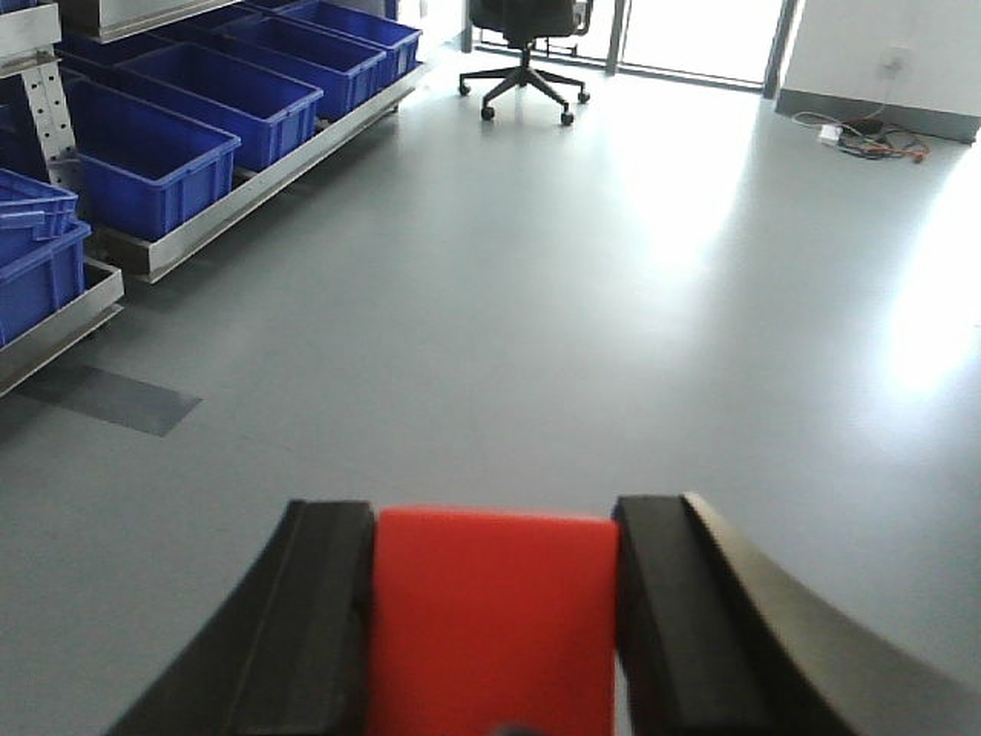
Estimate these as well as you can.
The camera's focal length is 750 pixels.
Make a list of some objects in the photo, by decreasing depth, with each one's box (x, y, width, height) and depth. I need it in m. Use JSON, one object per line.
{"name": "blue plastic bin", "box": [279, 0, 143, 87], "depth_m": 2.804}
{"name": "blue plastic bin", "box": [224, 17, 161, 103], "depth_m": 2.731}
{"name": "blue plastic bin", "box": [118, 43, 205, 129], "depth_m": 2.344}
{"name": "blue plastic bin", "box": [67, 81, 174, 160], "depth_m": 2.014}
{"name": "metal shelf rack", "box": [97, 66, 331, 218], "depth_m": 1.742}
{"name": "blue plastic bin", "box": [0, 221, 90, 126], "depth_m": 1.411}
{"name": "blue plastic bin", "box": [0, 169, 78, 96], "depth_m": 1.355}
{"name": "metal shelf rack", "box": [0, 3, 123, 393], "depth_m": 1.315}

